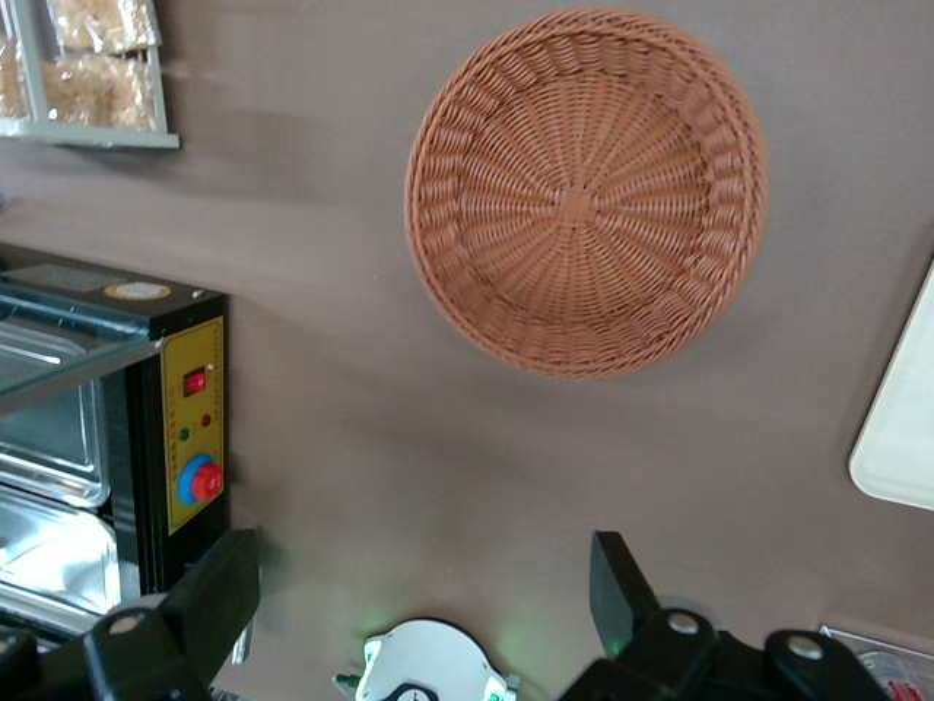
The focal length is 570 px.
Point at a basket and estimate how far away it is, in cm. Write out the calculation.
Pixel: (584, 189)
Edges: (404, 193), (766, 193)
Size in pixels = 766 - 404 = 362 px
Actual size ≈ 29.0 cm
Depth = focal length × actual size / size in pixels = 570 × 29.0 / 362 = 45.7 cm
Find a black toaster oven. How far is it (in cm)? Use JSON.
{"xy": [104, 422], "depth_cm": 56.1}
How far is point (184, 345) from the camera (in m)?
0.562
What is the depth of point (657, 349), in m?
0.487
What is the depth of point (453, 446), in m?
0.618
